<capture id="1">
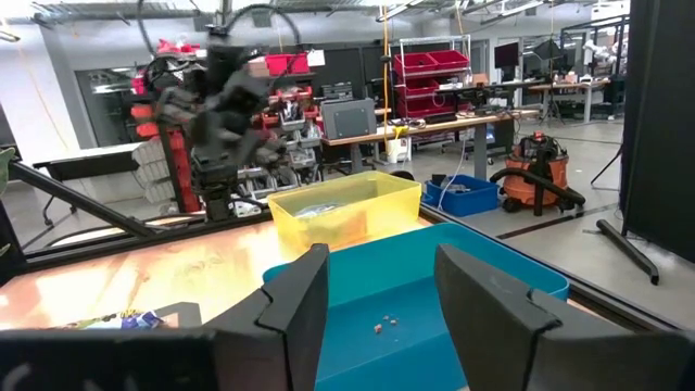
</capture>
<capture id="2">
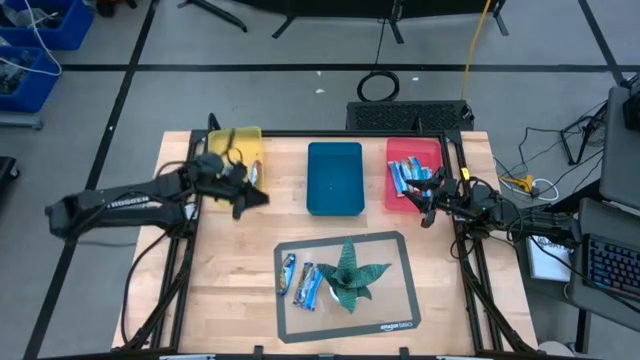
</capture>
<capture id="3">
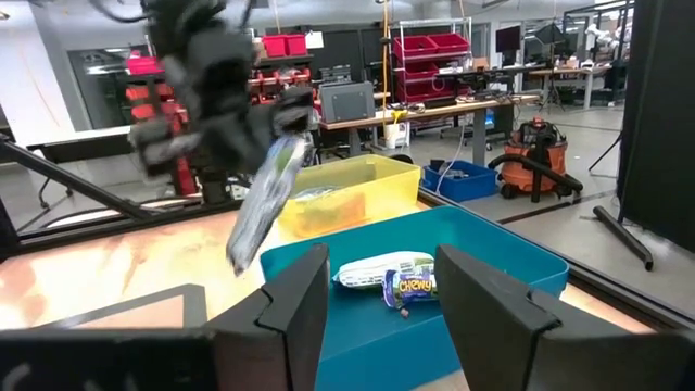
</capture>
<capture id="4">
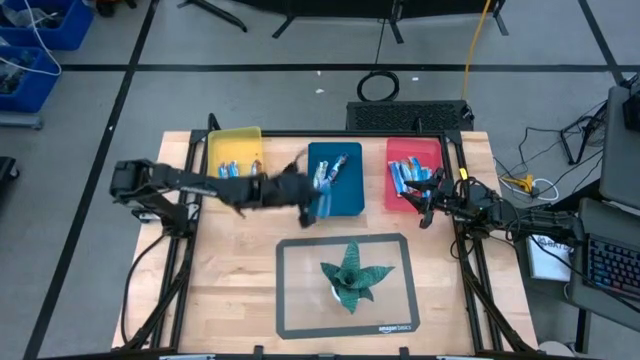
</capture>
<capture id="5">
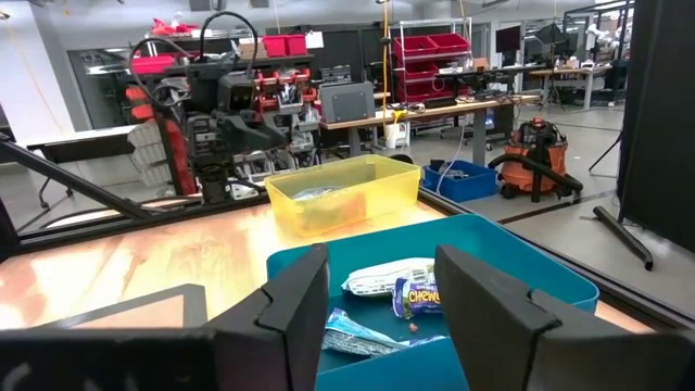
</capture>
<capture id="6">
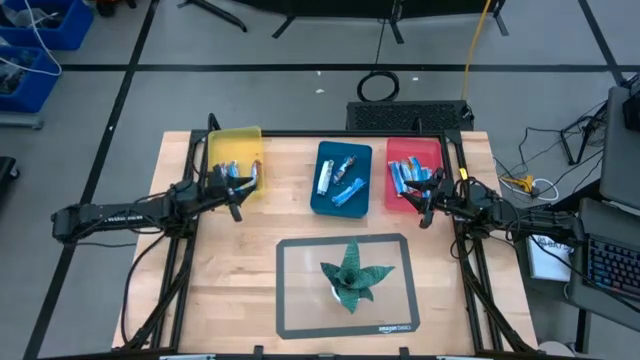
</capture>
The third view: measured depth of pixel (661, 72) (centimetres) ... 183.3
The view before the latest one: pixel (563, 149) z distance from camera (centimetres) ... 267.2
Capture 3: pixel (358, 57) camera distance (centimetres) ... 369.5
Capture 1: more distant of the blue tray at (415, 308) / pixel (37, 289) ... pixel (37, 289)
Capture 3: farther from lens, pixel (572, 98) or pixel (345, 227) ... pixel (572, 98)
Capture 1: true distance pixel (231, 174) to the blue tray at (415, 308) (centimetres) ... 48.5
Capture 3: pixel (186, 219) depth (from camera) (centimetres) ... 69.4
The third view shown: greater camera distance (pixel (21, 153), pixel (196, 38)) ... pixel (21, 153)
